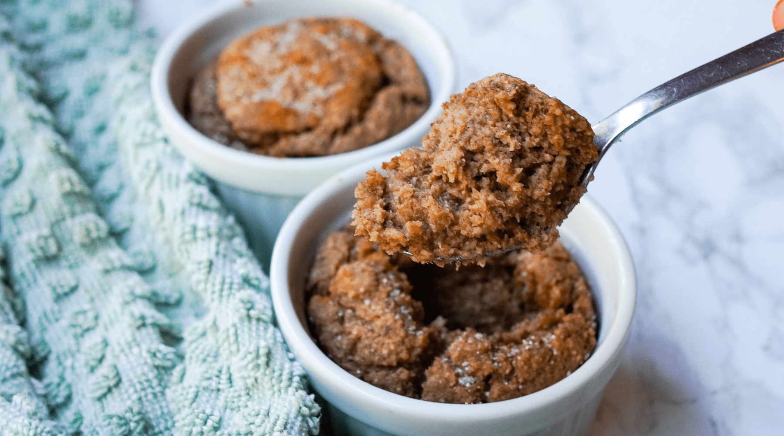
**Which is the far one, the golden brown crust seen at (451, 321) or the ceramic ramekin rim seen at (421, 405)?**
the golden brown crust

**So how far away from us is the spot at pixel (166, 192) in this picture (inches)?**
13.3 inches

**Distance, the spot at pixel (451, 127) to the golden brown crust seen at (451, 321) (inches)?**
2.5 inches

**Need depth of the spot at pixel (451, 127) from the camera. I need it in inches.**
10.6 inches

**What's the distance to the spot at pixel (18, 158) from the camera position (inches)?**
13.7 inches

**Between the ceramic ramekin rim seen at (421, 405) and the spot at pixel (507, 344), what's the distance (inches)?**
1.3 inches

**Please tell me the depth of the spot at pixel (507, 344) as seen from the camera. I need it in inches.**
11.4 inches

